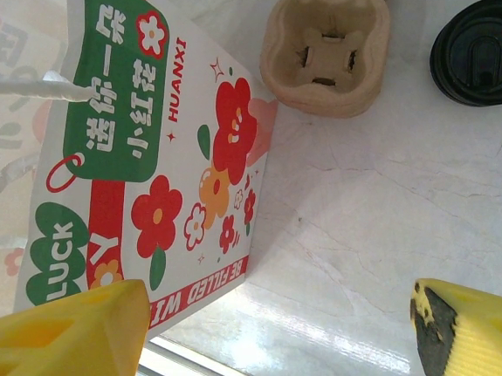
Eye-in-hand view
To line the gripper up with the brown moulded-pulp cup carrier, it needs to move 5 centimetres to the right.
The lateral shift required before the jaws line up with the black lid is 20 centimetres to the right.
